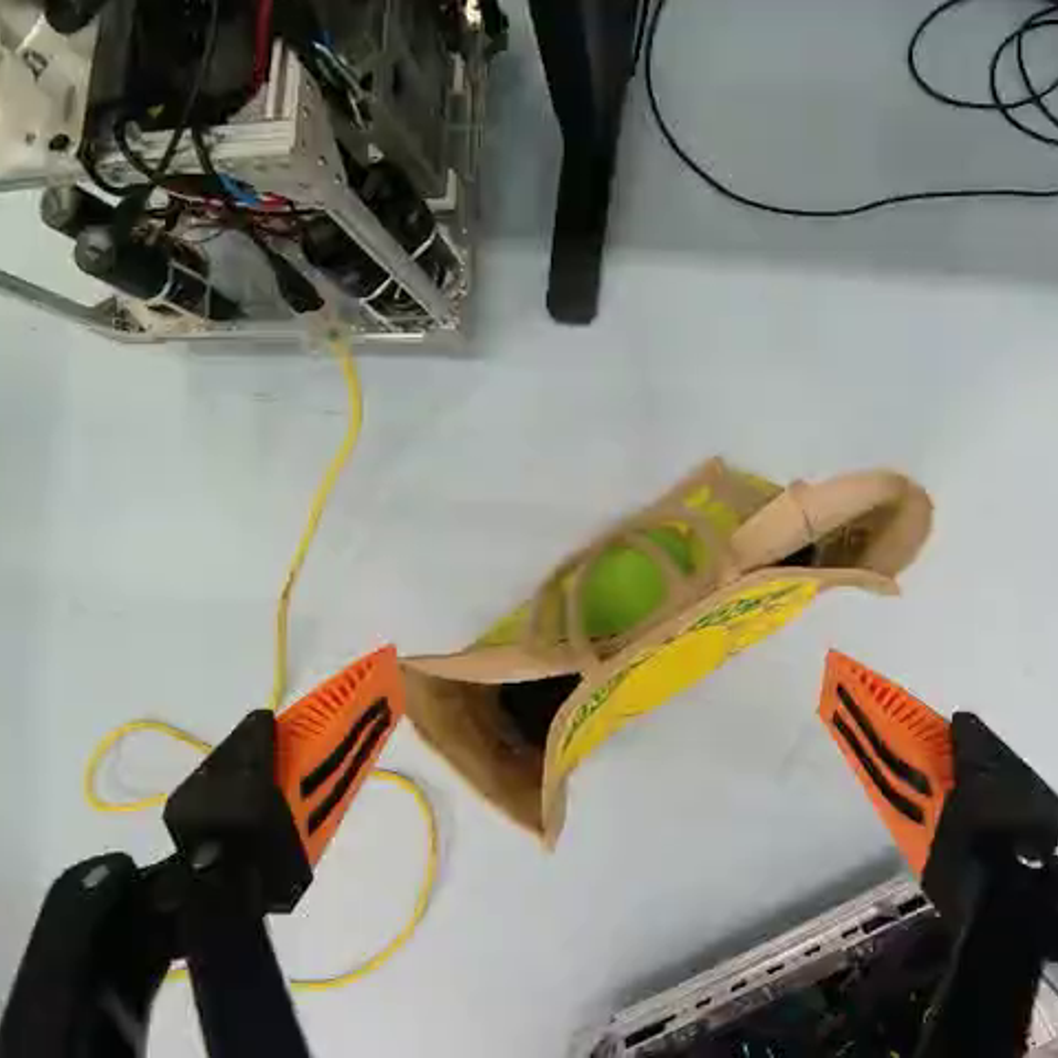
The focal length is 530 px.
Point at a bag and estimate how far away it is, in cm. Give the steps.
Position in the image: (706, 571)
Opposite edges: (456, 768), (853, 474)
Size in the image = sqrt((853 - 456)^2 + (768 - 474)^2) = 494 px
Real size: about 40.0 cm
Distance = focal length * real size / size in the image = 530 * 40.0 / 494 = 42.9 cm
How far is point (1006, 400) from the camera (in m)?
0.683
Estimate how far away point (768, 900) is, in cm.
70.4
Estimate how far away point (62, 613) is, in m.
0.797
